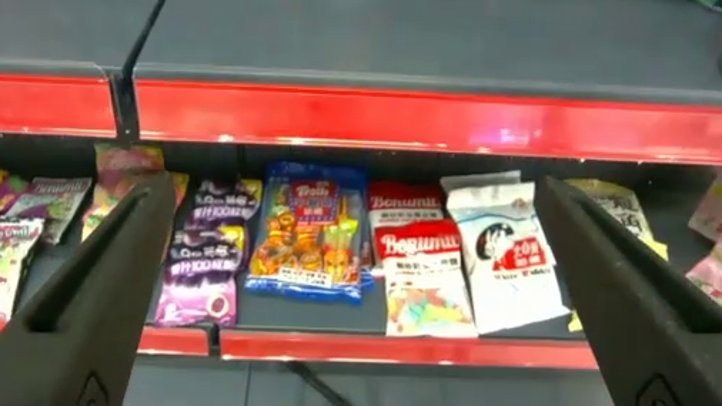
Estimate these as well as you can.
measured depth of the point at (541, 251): 27.4 in.
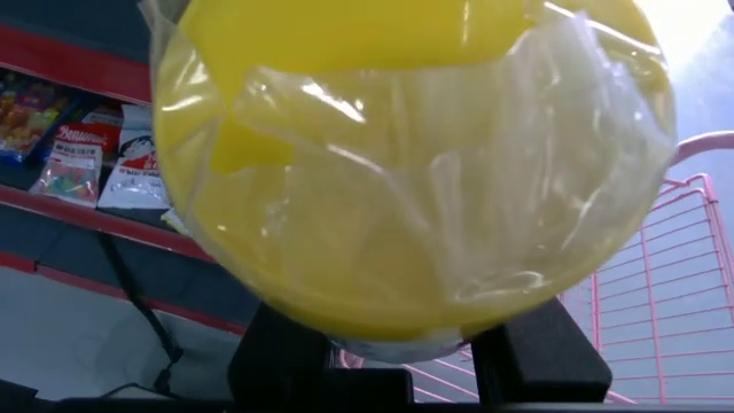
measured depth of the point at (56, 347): 39.6 in.
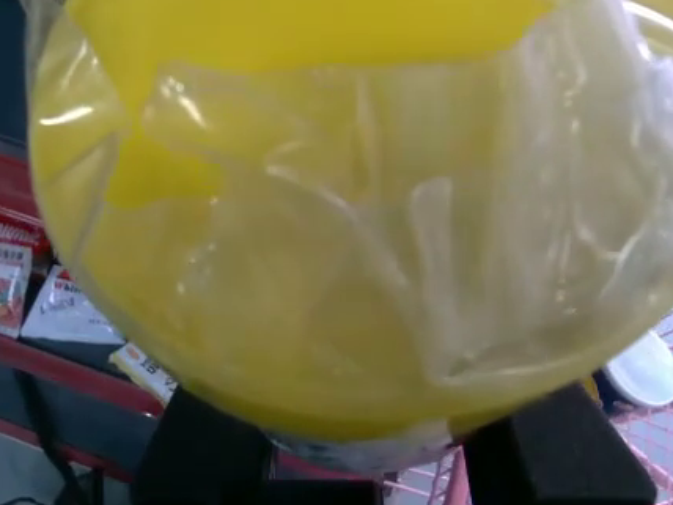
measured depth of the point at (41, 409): 38.8 in.
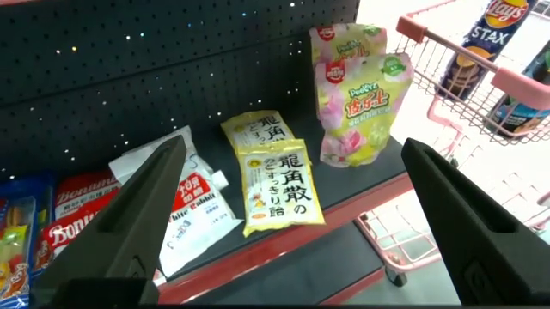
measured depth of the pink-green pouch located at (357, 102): 18.7 in.
